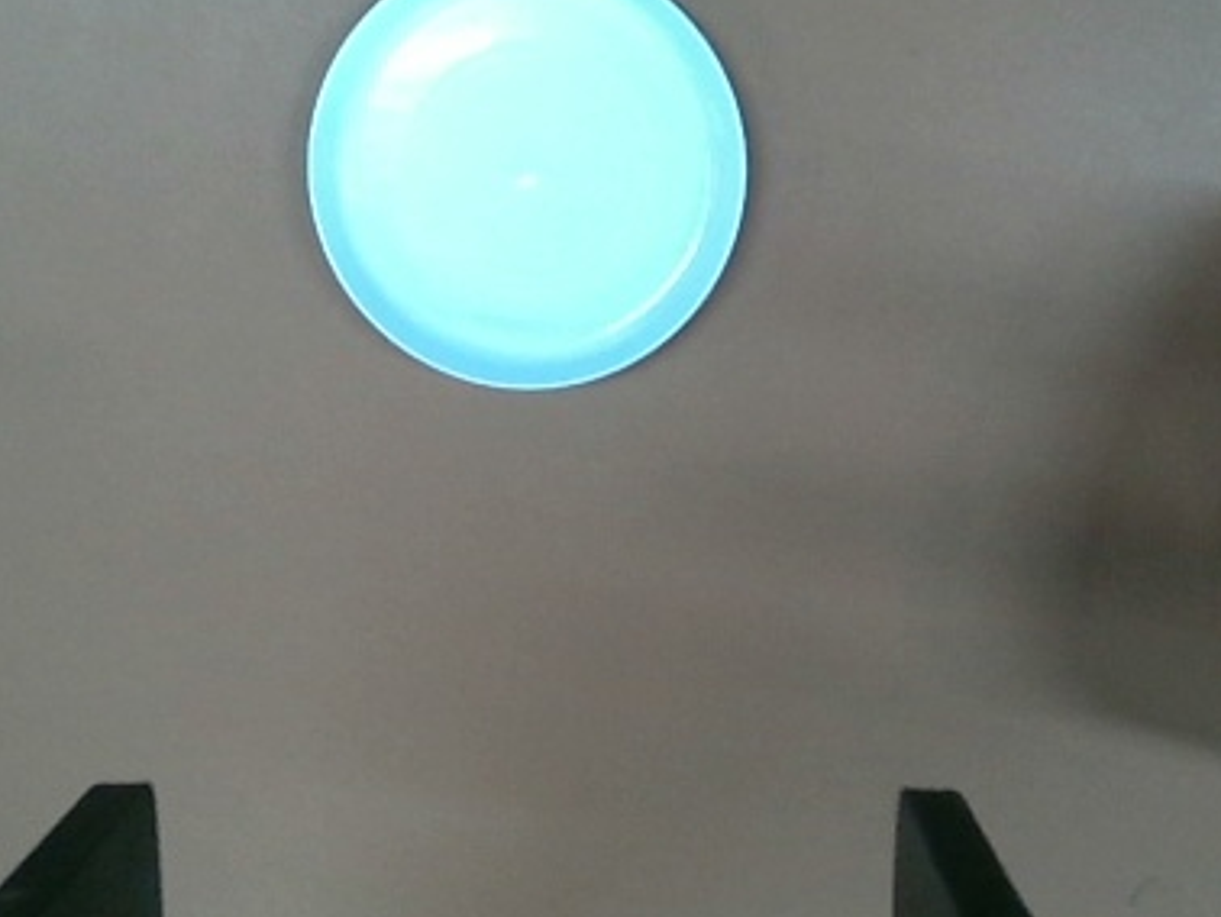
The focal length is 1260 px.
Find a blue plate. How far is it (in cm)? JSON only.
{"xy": [524, 146], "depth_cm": 53.6}
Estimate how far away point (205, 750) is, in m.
0.606
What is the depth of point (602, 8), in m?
0.520
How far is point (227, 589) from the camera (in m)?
0.589
